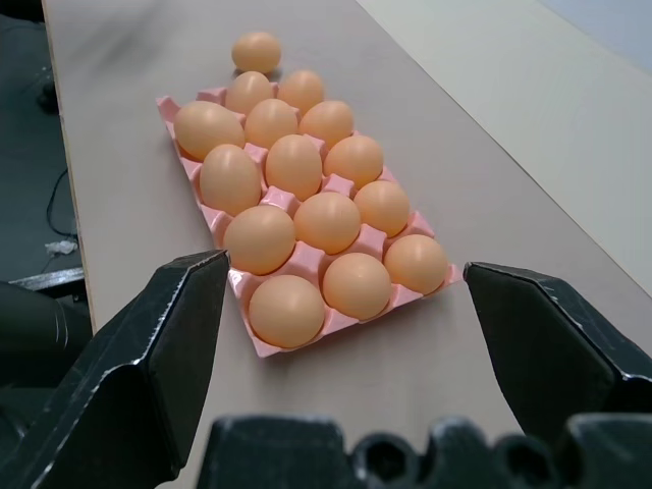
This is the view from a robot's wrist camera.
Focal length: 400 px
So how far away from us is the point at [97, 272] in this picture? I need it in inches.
9.7
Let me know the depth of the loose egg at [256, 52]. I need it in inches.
15.2
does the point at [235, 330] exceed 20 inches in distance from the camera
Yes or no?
No
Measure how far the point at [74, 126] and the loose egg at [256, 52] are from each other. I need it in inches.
6.9
